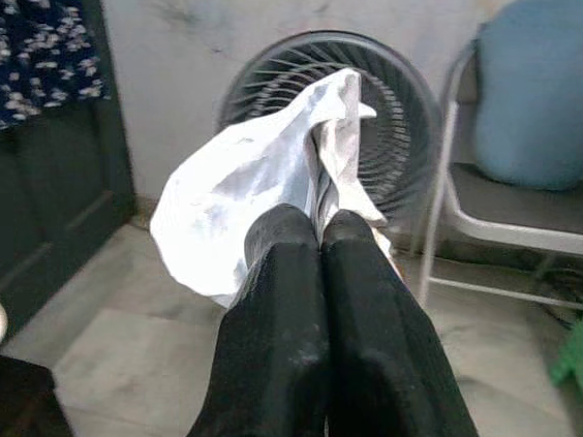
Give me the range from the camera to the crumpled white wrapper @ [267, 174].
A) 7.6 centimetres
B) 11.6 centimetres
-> B
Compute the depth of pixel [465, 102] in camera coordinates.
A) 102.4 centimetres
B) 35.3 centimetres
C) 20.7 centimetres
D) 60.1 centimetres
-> A
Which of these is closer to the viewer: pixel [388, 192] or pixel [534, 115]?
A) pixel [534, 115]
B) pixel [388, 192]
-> B
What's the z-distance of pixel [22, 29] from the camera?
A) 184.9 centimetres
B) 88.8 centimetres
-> B
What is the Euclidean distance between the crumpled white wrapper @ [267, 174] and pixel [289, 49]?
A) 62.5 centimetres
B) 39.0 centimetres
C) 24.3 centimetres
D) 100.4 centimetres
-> B
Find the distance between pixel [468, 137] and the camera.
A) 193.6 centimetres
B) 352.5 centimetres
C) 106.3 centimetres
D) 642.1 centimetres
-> C
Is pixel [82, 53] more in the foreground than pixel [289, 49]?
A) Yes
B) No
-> B
